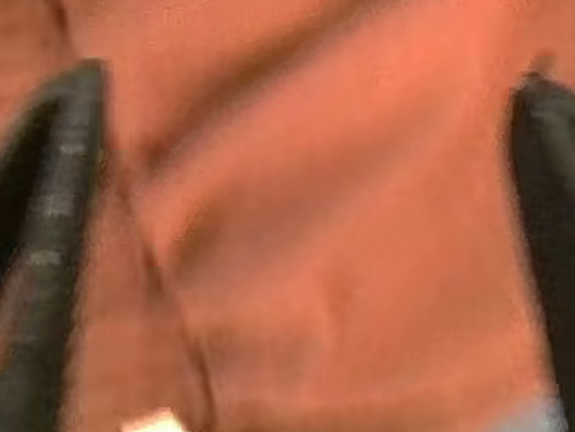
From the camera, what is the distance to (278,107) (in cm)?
20.8

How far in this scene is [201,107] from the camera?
0.689 feet

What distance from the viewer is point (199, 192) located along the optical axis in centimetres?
20.8

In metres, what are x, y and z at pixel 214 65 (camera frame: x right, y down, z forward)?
(-0.016, -0.034, 0.208)

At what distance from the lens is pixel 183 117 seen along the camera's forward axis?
209 mm

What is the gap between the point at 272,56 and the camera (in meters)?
0.21

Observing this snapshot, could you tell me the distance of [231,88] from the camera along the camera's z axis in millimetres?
212

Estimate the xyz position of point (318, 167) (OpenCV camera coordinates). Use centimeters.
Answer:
(0.7, -1.1, 21.3)

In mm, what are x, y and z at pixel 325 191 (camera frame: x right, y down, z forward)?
(8, -6, 214)

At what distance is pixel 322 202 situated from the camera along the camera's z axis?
214 mm

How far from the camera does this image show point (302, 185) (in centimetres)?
21.3

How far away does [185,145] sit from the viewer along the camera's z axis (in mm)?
208
